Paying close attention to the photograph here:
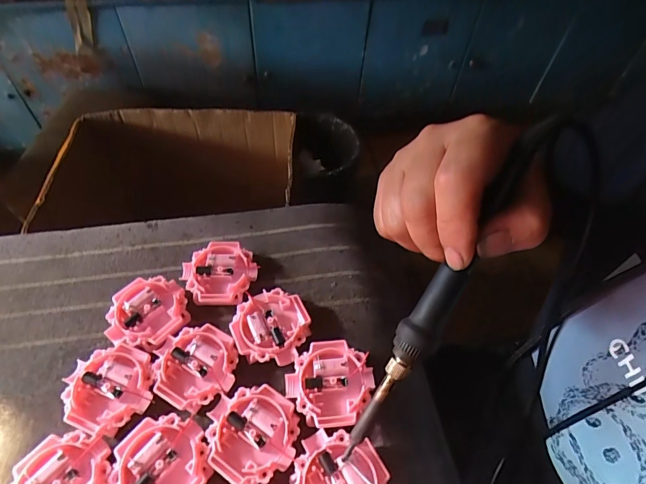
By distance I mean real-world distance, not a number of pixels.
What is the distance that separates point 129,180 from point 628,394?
890 millimetres

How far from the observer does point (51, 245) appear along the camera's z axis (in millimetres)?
326

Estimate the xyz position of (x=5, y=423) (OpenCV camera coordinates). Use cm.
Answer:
(-19.7, 11.3, 24.3)

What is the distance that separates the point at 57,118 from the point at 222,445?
95.8 cm

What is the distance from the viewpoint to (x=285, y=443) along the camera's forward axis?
8.97 inches

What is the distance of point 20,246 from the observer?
323 millimetres

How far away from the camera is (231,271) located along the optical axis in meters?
0.298

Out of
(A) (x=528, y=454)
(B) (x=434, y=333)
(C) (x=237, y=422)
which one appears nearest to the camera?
(B) (x=434, y=333)

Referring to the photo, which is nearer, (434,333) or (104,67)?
(434,333)

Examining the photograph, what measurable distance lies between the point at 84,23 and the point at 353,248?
3.395 ft

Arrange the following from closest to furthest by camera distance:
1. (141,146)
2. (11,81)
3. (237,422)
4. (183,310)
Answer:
(237,422)
(183,310)
(141,146)
(11,81)

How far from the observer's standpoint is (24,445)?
0.236m

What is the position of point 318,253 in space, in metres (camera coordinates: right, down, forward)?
(-0.004, 0.010, 0.322)

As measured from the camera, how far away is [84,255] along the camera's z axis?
31.8cm

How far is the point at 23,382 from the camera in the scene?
0.846 feet

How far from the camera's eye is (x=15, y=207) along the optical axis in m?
0.962

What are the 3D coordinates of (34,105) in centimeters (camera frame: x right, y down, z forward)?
(-82.9, -39.4, 112.4)

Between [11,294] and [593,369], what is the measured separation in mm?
411

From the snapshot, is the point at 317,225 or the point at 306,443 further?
the point at 317,225

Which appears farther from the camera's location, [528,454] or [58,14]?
[58,14]

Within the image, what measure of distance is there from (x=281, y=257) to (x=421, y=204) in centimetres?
15.3

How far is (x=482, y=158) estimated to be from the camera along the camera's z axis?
0.183 meters

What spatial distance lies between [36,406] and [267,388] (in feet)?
0.486
